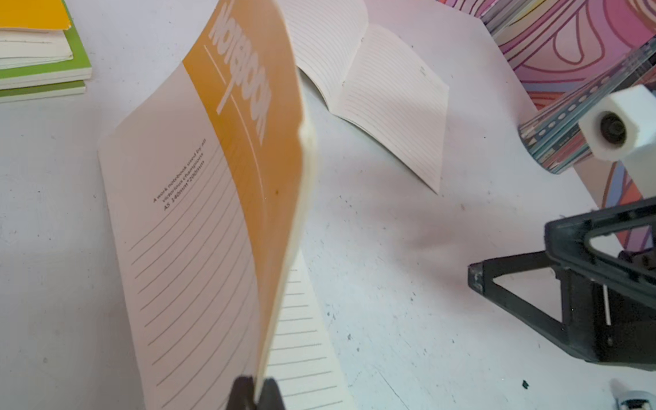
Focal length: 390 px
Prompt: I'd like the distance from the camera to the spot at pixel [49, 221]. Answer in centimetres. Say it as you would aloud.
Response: nineteen centimetres

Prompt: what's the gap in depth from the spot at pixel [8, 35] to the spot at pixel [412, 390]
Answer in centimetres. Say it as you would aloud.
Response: eleven centimetres

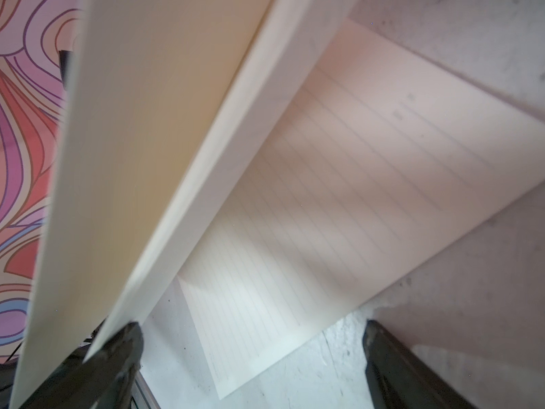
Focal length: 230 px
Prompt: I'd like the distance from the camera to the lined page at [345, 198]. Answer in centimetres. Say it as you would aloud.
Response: eleven centimetres

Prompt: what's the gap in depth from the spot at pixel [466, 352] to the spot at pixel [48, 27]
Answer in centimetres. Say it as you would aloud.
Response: forty-one centimetres

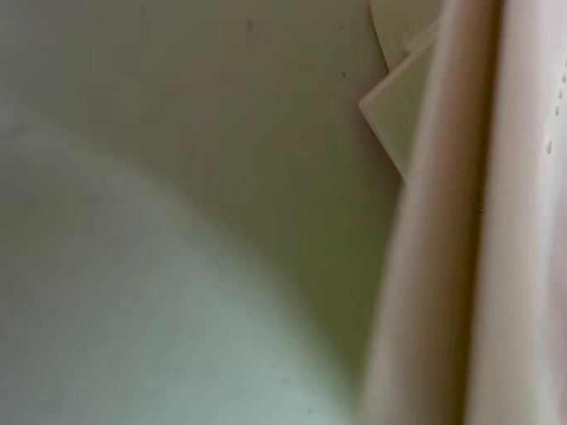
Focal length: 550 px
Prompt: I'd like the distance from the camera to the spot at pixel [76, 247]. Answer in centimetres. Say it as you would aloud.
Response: thirteen centimetres

